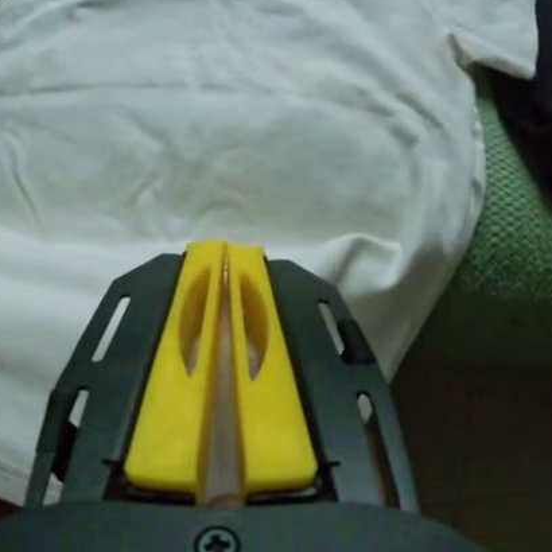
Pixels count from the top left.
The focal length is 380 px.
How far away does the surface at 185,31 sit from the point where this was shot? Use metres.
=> 0.285
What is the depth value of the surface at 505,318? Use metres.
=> 0.277
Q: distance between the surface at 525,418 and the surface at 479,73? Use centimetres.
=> 80.1
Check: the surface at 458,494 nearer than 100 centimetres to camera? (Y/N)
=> Y
